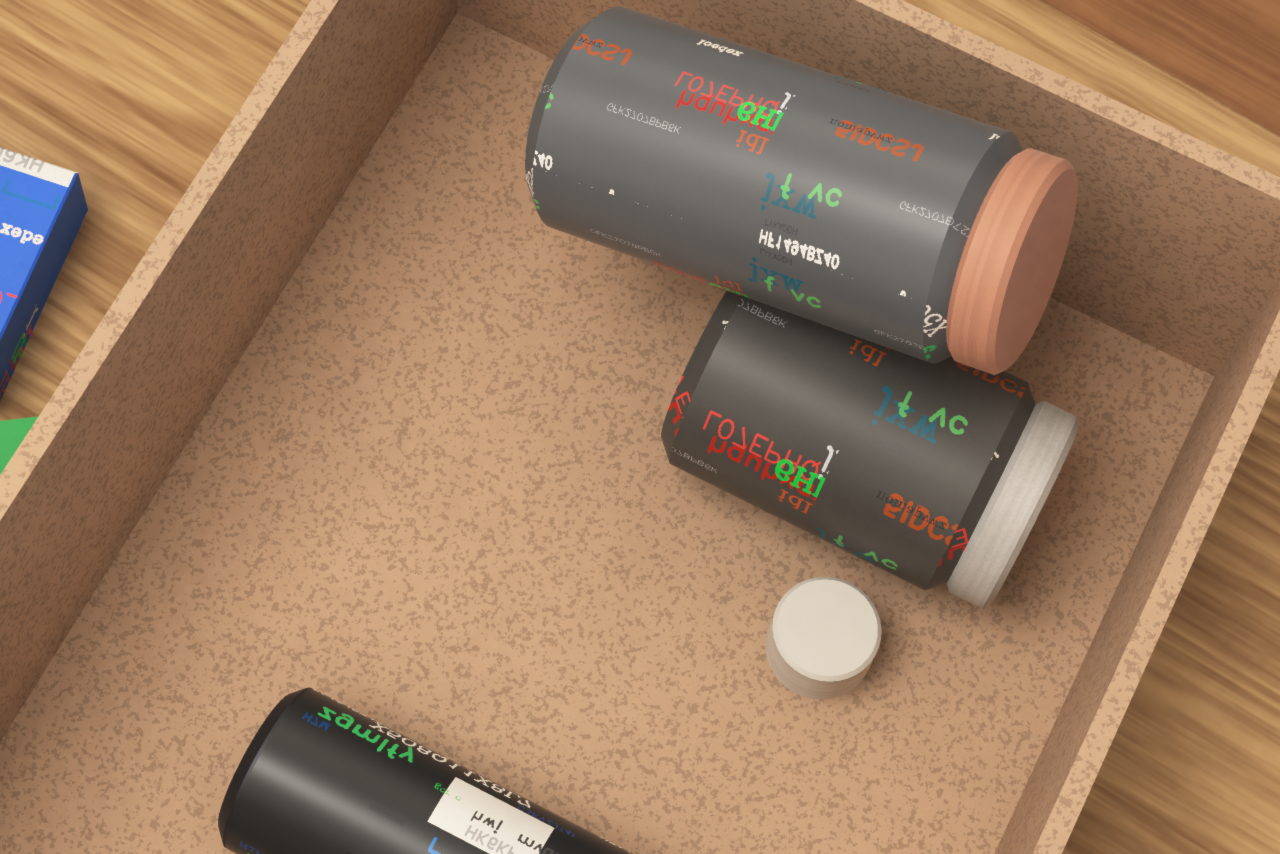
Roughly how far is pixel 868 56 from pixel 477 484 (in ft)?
0.604

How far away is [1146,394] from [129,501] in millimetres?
333

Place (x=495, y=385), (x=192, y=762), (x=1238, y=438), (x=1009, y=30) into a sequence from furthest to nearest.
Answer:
1. (x=1009, y=30)
2. (x=495, y=385)
3. (x=192, y=762)
4. (x=1238, y=438)

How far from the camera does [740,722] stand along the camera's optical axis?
835 mm

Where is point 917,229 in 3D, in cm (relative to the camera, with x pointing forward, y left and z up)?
(74.4, -7.7, 5.5)

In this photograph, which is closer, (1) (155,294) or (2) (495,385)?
(1) (155,294)

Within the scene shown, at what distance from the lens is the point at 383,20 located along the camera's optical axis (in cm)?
84.3

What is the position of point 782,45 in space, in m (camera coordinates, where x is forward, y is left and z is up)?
(0.842, -0.045, 0.120)

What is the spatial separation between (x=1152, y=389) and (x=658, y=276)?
0.168 metres

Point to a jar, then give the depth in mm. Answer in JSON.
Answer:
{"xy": [800, 189], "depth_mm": 756}

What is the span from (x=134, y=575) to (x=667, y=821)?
0.604 ft

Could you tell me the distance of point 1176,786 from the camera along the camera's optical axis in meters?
0.840

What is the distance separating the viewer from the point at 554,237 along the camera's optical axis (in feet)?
2.932

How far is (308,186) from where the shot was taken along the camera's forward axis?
0.850 meters

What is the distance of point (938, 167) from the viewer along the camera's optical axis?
2.453ft

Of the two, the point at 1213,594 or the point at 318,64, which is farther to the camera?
the point at 1213,594

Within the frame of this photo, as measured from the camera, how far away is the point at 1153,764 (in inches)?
33.15

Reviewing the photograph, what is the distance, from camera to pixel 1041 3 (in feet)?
3.100
